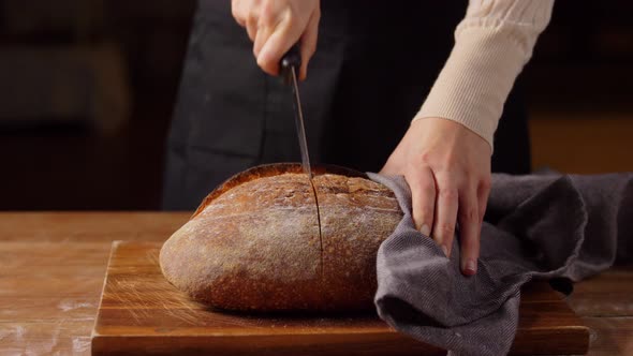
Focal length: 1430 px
The distance of the loaf of bread located at (284, 241) from the knife located at (292, 80) is about 0.2 m.
The distance from the camera to the knife is 1.5 m.
From the viewpoint of this photo, the loaf of bread located at (284, 241) is 1.3 m away.
The vector from point (554, 211) to point (247, 4) has a length of 0.4 m.
